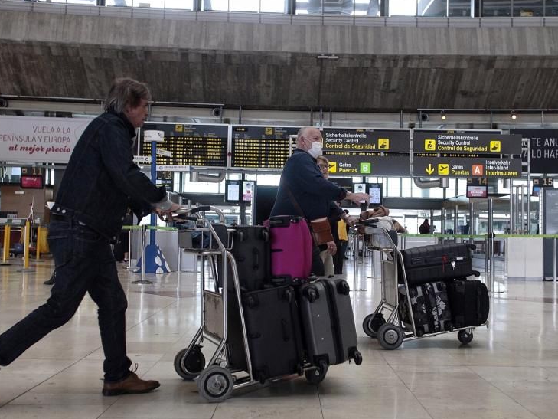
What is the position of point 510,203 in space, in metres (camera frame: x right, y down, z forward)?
(5.29, -0.14, 14.82)

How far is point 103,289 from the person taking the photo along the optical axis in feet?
11.7

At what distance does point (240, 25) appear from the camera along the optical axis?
16537mm

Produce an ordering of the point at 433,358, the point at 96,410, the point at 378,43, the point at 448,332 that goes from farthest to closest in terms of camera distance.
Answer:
1. the point at 378,43
2. the point at 448,332
3. the point at 433,358
4. the point at 96,410

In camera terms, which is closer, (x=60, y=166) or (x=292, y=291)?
(x=292, y=291)

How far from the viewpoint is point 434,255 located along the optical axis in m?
5.50

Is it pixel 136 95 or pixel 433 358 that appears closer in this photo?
pixel 136 95

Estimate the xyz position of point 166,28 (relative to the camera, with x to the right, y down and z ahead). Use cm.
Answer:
(-280, -450, 1655)

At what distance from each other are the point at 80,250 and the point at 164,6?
14.6m

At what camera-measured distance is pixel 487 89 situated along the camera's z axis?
17.3 meters

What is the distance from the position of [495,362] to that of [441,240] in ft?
43.9

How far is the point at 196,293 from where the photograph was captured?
9.91m

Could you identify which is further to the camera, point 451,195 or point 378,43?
point 451,195

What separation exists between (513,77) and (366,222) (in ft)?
44.0

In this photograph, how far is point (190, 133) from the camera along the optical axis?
15.3m

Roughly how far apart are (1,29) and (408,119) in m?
10.7

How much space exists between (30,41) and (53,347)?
13225mm

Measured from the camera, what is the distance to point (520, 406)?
332cm

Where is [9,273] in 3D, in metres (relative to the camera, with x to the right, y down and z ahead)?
(-5.52, 1.30, 13.84)

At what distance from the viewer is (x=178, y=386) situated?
381 cm

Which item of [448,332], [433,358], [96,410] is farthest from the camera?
[448,332]

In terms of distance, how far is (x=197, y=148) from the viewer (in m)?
15.3

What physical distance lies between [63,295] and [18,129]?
1406cm
